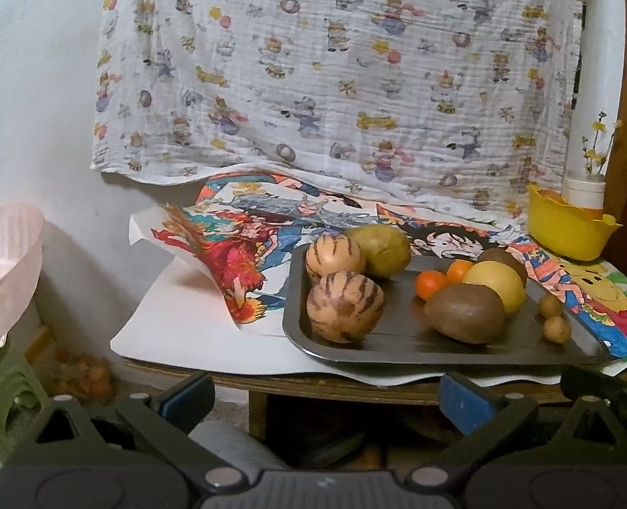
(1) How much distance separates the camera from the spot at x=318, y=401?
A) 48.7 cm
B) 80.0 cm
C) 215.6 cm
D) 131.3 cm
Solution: A) 48.7 cm
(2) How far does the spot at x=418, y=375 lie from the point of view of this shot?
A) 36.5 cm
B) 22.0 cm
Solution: B) 22.0 cm
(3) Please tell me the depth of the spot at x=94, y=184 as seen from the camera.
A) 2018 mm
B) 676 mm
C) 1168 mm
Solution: B) 676 mm
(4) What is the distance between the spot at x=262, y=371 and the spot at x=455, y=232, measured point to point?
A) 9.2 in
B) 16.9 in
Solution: B) 16.9 in
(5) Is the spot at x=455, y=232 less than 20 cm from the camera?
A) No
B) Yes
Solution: A) No
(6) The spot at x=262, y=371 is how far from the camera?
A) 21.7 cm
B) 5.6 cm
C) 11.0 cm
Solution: A) 21.7 cm
